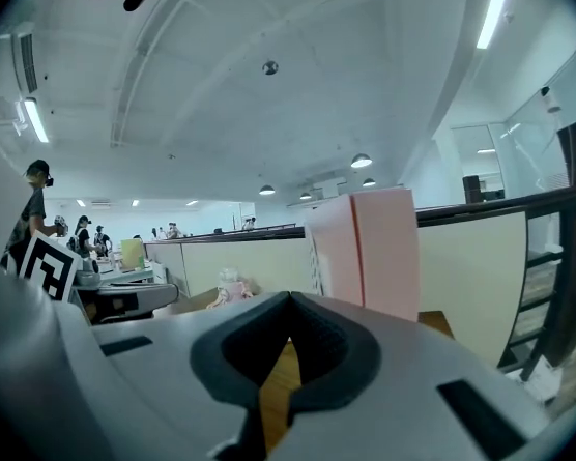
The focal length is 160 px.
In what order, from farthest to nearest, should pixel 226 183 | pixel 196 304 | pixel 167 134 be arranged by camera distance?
1. pixel 226 183
2. pixel 167 134
3. pixel 196 304

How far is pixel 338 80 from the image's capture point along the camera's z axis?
197.4 centimetres

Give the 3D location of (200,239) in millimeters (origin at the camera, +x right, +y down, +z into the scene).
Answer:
(-540, 63, 900)

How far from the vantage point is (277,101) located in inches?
97.84

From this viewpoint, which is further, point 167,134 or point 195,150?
point 195,150

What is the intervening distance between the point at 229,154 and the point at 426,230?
4.93 metres

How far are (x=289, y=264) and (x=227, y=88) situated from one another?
3.16 m

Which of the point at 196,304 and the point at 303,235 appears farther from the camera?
the point at 196,304

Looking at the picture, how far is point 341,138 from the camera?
3.74 m

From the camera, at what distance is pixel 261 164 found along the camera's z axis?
16.222ft

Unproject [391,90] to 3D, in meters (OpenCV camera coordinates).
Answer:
(2.015, -2.711, 2.004)

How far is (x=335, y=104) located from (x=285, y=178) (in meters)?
3.83

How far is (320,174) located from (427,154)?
4.14 m

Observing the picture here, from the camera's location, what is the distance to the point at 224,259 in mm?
776

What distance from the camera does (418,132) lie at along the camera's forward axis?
1832 millimetres

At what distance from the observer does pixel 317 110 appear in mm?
2764

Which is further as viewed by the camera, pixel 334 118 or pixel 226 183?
pixel 226 183

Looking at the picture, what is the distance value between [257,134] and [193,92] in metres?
1.80

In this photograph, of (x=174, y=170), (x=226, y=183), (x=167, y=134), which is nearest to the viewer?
(x=167, y=134)

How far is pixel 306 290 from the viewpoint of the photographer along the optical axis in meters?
0.54

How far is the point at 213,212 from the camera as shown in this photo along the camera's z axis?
6.08 meters

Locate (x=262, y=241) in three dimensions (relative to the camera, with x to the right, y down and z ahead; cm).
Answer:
(-10.3, 4.7, 63.4)

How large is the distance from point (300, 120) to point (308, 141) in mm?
841
